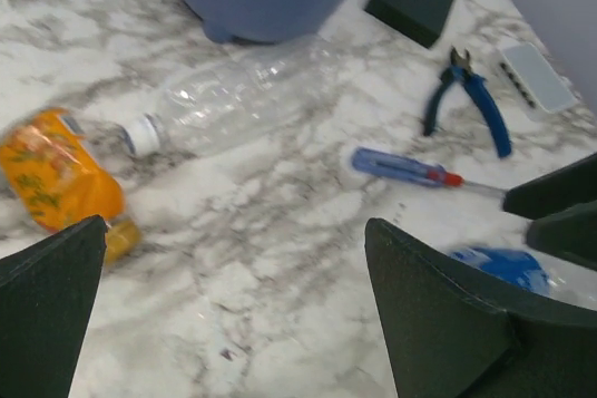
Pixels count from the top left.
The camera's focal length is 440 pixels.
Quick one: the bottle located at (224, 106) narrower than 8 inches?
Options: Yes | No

Yes

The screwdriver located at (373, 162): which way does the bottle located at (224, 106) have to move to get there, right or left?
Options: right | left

right

